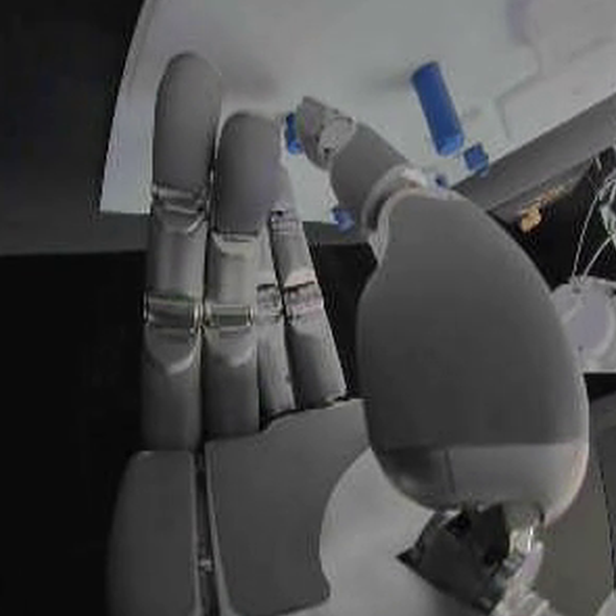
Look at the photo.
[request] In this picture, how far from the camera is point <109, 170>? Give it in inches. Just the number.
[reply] 5.6
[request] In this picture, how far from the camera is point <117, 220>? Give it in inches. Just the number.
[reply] 8.2
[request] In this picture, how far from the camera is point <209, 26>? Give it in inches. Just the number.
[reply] 3.3
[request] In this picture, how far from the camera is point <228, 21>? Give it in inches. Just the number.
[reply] 3.3
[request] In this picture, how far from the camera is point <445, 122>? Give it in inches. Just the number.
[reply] 4.3
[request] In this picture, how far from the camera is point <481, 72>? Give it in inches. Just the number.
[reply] 5.3
